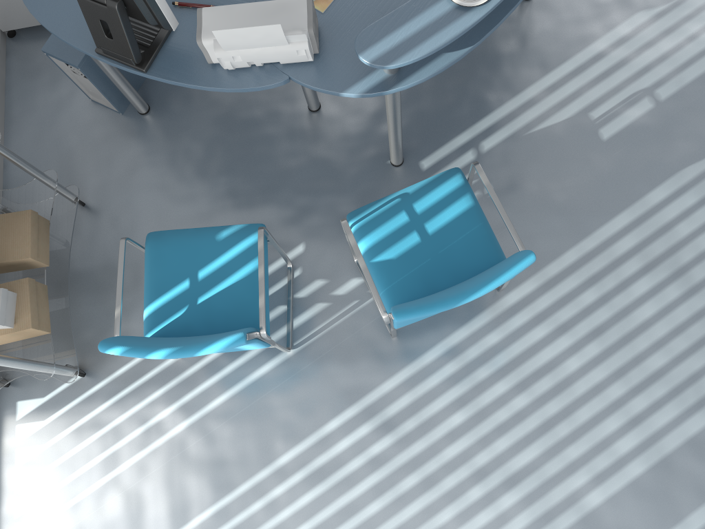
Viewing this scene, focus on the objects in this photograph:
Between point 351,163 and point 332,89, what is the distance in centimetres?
76

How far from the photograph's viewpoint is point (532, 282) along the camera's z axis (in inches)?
102

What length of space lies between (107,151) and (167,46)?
97 cm

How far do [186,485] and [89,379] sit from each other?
636 mm

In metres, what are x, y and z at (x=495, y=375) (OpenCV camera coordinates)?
(0.59, 0.45, 2.51)

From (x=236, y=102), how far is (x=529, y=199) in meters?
1.45

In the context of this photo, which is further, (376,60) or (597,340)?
(597,340)

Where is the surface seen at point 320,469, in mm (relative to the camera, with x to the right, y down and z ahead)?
(-130, 833, 2482)

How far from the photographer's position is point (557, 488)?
2381 millimetres

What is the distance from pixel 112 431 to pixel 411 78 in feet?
6.20

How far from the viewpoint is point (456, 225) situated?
7.45 ft

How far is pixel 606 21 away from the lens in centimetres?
287

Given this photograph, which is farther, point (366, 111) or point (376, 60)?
point (366, 111)

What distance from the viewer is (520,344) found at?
2.53 m

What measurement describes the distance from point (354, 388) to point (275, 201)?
92cm

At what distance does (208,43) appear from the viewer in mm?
2003

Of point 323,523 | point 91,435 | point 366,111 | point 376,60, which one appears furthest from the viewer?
point 366,111

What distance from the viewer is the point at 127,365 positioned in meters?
2.67

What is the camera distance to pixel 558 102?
9.15 ft

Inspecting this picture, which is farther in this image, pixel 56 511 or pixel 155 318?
pixel 56 511

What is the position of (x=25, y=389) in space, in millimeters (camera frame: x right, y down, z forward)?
(-1437, 550, 2686)

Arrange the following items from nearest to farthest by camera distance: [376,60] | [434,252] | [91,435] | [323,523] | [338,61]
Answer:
[376,60] < [338,61] < [434,252] < [323,523] < [91,435]

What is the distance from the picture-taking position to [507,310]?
2574mm
